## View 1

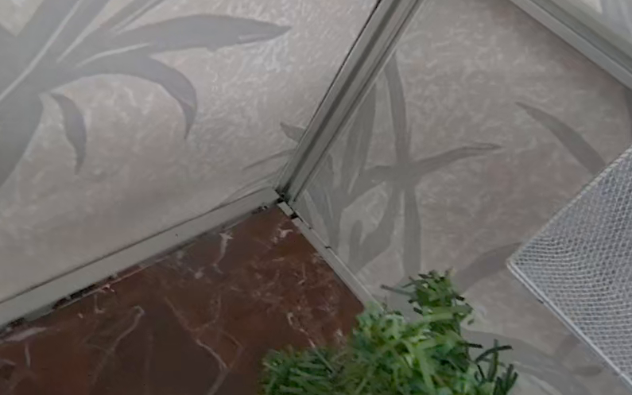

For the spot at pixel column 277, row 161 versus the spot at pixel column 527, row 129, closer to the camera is the spot at pixel column 527, row 129.
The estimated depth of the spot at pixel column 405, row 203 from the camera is 71.9cm.
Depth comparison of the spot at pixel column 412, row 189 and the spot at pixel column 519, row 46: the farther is the spot at pixel column 412, row 189.
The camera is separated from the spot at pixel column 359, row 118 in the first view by 72.3cm.
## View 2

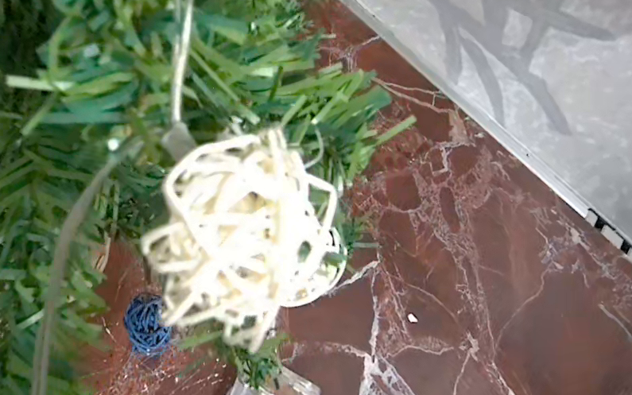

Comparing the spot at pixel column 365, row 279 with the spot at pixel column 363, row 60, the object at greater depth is the spot at pixel column 363, row 60.
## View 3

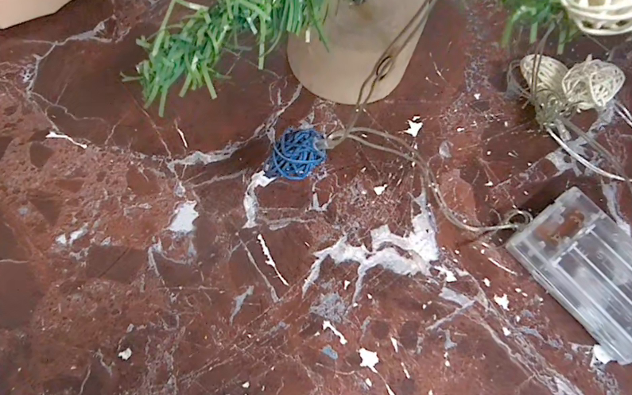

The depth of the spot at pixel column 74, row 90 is 32.9cm.
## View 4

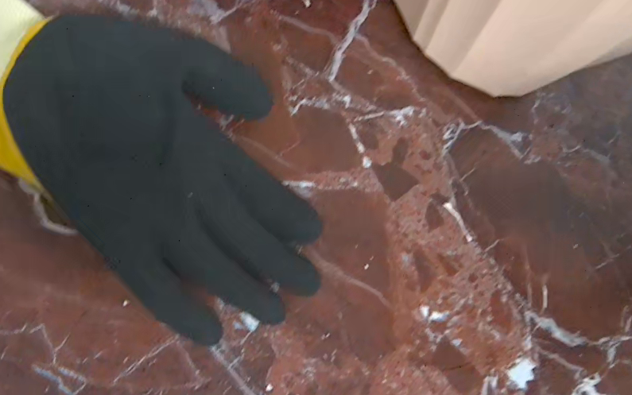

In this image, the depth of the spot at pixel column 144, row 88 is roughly 25.6cm.
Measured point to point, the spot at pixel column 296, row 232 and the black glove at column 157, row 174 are 8.2cm apart.
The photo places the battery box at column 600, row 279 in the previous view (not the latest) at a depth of 31.2cm.
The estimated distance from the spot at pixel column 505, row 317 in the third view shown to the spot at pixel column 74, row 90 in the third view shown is 28.9cm.
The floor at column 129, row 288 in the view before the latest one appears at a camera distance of 28.3cm.
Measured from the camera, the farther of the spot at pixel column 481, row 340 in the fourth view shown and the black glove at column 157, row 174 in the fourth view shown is the spot at pixel column 481, row 340 in the fourth view shown.
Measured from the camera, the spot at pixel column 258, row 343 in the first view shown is 57.9cm away.
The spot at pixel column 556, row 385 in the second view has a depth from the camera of 45.1cm.
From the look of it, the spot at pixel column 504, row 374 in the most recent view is 34.1cm from the camera.
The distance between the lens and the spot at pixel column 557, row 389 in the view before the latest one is 30.2cm.
